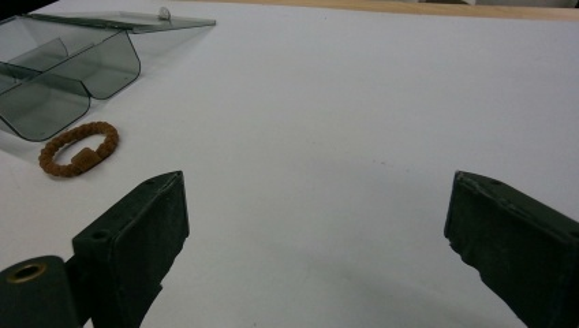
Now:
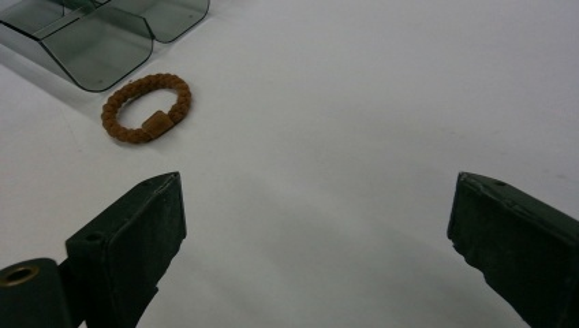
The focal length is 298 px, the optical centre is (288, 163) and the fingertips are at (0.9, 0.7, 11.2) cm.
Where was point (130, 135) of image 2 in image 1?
[62, 170]
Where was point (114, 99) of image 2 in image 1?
[51, 144]
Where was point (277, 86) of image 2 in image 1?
[190, 124]
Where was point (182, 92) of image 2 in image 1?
[109, 133]
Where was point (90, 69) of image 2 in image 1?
[34, 124]
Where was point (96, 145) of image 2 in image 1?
[33, 182]
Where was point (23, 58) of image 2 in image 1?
out of view
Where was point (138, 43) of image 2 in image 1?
[78, 101]
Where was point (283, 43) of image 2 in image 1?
[199, 92]
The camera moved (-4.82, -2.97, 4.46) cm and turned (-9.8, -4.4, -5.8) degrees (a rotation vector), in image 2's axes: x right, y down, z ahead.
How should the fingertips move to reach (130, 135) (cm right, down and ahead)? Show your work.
Match in image 1: (62, 170)
Lens distortion: small
Without the rotation = (62, 170) rotated by (9.8, 4.4, 5.8) degrees = (96, 99)
Shift in y = 99 - 135 = -36 px
Pixels from centre = 99 - 163 = -64 px
Depth = (focal length × move down - pixels from centre × move ahead) / shift = (298 × (-2.97) - (-64) × 4.46) / (-36) = (-885.06 - (-285.44)) / (-36) = -599.62 / (-36) = 16.7 cm
Right of the camera = (x - centre x) × depth / focal length = (130 - 288) × 16.7 / 298 = -8.9 cm
Down from the camera = (y - centre y) × depth / focal length = (135 - 163) × 16.7 / 298 = -1.6 cm
From the fingertips = (right, down, depth) - fingertips = (-8.9, -1.6, 16.7) - (0.9, 0.7, 11.2) = (-9.8, -2.3, 5.5) cm
Between the fingers? no
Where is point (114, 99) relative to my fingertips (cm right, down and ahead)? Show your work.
Match in image 1: (51, 144)
Lens distortion: small
Without the rotation = (51, 144) rotated by (9.8, 4.4, 5.8) degrees = (85, 72)
Shift in x = 85 - 114 = -29 px
Pixels from centre = 85 - 288 = -203 px
Depth = (focal length × move right - pixels from centre × move ahead) / shift = (298 × (-4.82) - (-203) × 4.46) / (-29) = (-1436.36 - (-905.38)) / (-29) = -530.98 / (-29) = 18.3 cm
Right of the camera ≈ -10.8 cm
Down from the camera ≈ -4.0 cm
From the fingertips = (right, down, depth) - fingertips = (-10.8, -4.0, 18.3) - (0.9, 0.7, 11.2) = (-11.7, -4.7, 7.1) cm
Between the fingers? no
